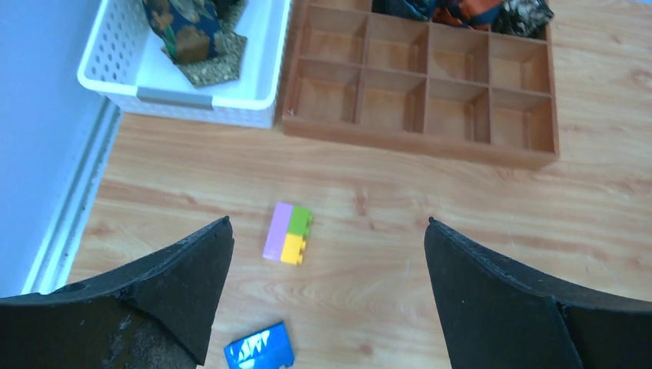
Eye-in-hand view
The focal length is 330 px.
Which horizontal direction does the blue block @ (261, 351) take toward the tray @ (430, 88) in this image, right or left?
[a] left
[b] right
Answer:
[b]
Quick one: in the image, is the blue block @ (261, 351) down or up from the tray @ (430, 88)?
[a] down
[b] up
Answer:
[a]
